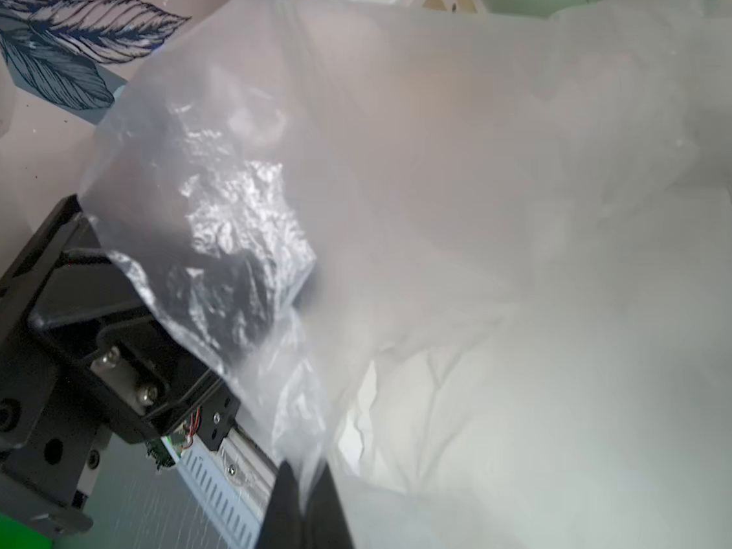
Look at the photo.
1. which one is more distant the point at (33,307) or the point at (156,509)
point at (156,509)
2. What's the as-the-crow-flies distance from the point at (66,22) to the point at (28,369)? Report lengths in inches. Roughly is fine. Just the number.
26
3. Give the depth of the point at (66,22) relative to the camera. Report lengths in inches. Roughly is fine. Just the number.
22
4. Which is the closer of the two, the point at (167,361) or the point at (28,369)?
point at (28,369)
